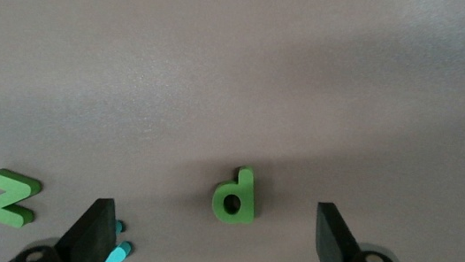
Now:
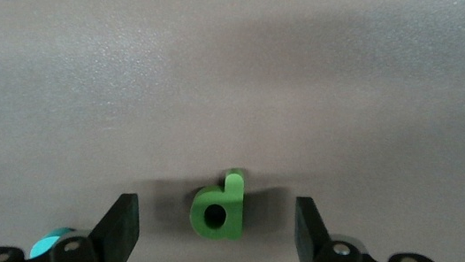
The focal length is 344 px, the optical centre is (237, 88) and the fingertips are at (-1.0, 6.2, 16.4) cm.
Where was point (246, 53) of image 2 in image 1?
[250, 74]
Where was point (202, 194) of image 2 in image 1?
[221, 186]
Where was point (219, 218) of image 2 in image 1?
[235, 205]
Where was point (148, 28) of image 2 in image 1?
[174, 59]
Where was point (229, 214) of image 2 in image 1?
[243, 202]
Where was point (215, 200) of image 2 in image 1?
[231, 191]
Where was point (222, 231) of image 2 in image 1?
[238, 216]
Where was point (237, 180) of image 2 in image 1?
[248, 174]
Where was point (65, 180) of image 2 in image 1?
[114, 181]
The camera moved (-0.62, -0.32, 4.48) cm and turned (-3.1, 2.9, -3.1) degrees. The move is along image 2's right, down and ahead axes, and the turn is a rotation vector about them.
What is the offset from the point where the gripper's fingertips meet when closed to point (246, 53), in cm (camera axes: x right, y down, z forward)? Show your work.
Match in image 1: (250, 74)
Lens distortion: small
With the camera's turn undone = (250, 74) rotated by (3.1, -2.9, 3.1) degrees = (234, 56)
Parallax in x = 234 - 246 = -12 px
Pixels from centre = 234 - 237 = -3 px
Depth = (focal length × move right - pixels from centre × move ahead) / parallax = (344 × (-0.62) - (-3) × 4.48) / (-12) = (-213.28 - (-13.44)) / (-12) = -199.84 / (-12) = 16.7 cm
Right of the camera = (x - centre x) × depth / focal length = (246 - 237) × 16.7 / 344 = 0.4 cm
Down from the camera = (y - centre y) × depth / focal length = (53 - 88) × 16.7 / 344 = -1.7 cm
From the fingertips = (right, down, depth) - fingertips = (0.4, -1.7, 16.7) - (-1.0, 6.2, 16.4) = (1.4, -7.9, 0.3) cm
Is that point where the fingertips would close? no
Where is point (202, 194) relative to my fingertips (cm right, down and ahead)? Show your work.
Match in image 1: (221, 186)
Lens distortion: small
With the camera's turn undone = (221, 186) rotated by (3.1, -2.9, 3.1) degrees = (199, 165)
Parallax in y = 165 - 194 = -29 px
Pixels from centre = 165 - 88 = 77 px
Depth = (focal length × move down - pixels from centre × move ahead) / parallax = (344 × (-0.32) - 77 × 4.48) / (-29) = (-110.08 - 344.96) / (-29) = -455.04 / (-29) = 15.7 cm
Right of the camera = (x - centre x) × depth / focal length = (202 - 237) × 15.7 / 344 = -1.6 cm
Down from the camera = (y - centre y) × depth / focal length = (194 - 88) × 15.7 / 344 = 4.8 cm
From the fingertips = (right, down, depth) - fingertips = (-1.6, 4.8, 15.7) - (-1.0, 6.2, 16.4) = (-0.6, -1.4, -0.7) cm
Is that point where the fingertips would close? maybe
